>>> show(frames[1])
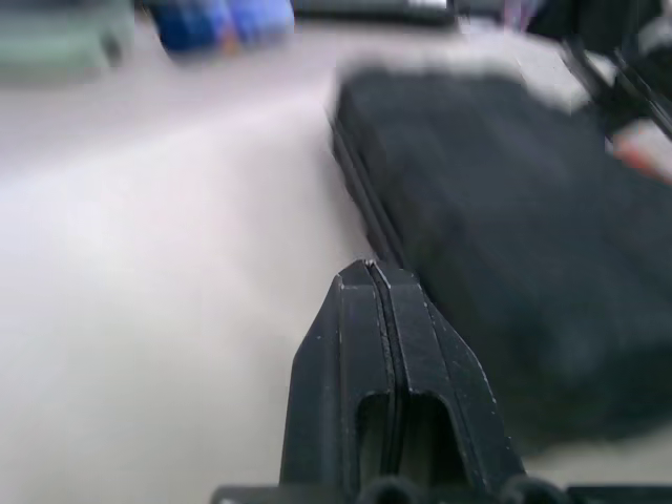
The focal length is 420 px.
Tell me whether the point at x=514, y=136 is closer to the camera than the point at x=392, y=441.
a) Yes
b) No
b
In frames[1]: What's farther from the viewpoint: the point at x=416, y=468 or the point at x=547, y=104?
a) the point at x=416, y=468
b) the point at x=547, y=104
b
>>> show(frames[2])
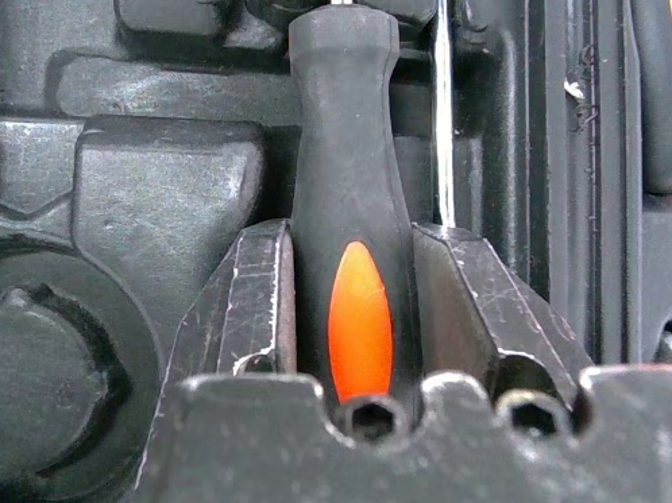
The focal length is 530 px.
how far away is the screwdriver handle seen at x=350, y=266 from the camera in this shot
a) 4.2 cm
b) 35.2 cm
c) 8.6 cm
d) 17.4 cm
c
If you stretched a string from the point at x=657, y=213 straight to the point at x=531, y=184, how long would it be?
2.8 cm
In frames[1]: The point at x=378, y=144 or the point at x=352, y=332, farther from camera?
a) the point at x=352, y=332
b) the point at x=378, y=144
b
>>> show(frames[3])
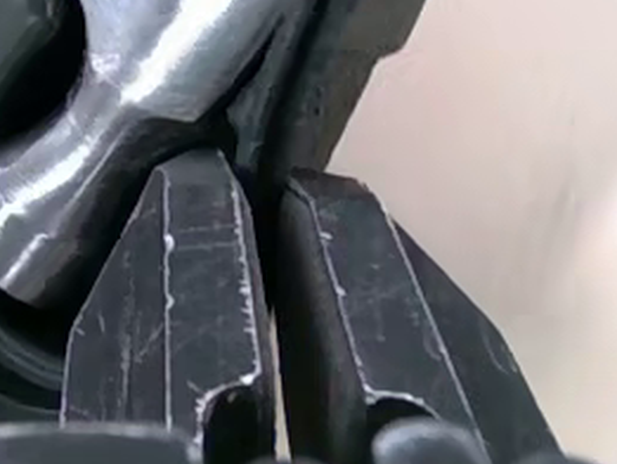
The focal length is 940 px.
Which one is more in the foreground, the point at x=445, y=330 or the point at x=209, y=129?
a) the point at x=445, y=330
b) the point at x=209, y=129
a
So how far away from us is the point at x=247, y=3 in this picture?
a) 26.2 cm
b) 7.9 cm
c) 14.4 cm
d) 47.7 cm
b
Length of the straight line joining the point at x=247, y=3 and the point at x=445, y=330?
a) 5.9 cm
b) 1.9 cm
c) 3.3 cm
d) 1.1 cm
c
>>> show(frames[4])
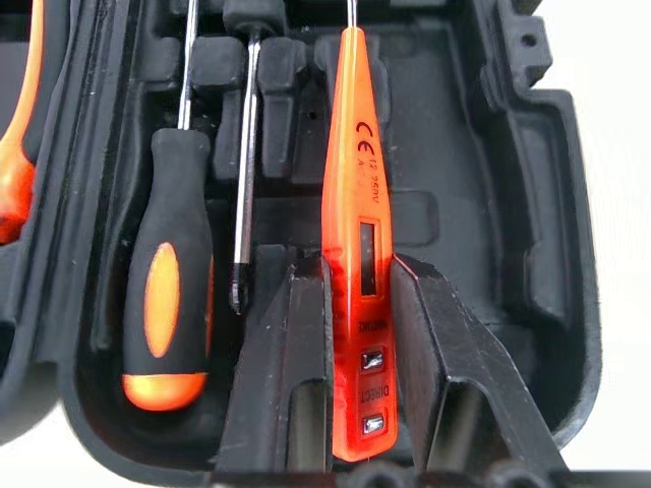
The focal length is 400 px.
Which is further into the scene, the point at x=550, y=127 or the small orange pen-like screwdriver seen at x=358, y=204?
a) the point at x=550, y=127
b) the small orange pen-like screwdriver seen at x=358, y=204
a
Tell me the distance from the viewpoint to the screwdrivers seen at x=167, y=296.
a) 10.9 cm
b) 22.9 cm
a
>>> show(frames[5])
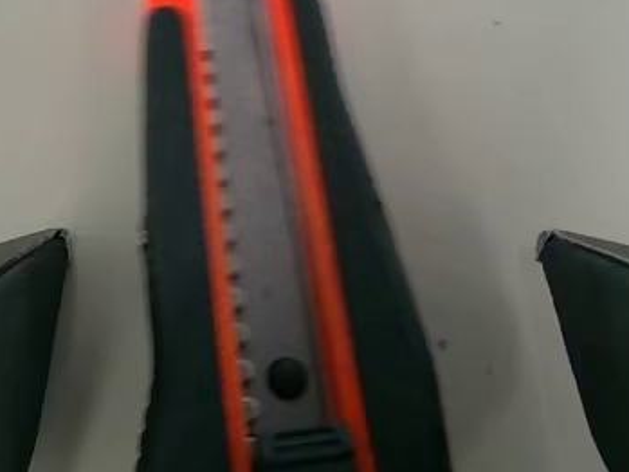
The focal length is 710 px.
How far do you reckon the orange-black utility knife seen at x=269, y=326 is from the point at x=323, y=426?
1.4 cm
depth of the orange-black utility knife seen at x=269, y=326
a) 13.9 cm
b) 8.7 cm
b
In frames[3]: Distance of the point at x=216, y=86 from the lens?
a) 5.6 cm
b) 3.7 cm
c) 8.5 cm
c
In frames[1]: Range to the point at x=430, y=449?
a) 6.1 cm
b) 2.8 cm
a
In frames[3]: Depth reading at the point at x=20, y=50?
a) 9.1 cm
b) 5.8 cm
a
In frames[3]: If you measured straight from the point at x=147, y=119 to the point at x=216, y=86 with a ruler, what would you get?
0.7 cm
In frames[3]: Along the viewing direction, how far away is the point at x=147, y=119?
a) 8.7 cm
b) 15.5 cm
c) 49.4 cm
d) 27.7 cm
a
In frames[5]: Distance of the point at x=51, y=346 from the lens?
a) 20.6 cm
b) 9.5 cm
b
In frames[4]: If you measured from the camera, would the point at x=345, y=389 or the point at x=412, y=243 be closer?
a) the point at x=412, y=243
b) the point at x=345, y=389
b
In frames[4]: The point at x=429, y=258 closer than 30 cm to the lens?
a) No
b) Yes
b
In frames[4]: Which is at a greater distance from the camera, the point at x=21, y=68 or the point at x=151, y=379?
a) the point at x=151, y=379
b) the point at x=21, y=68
b
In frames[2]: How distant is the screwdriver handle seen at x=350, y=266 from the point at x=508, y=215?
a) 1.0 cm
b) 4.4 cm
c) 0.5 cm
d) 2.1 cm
b
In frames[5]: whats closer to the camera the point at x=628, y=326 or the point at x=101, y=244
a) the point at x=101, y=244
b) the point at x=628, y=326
b
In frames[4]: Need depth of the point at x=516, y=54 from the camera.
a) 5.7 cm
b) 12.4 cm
b
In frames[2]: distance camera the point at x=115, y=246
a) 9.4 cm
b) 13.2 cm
a
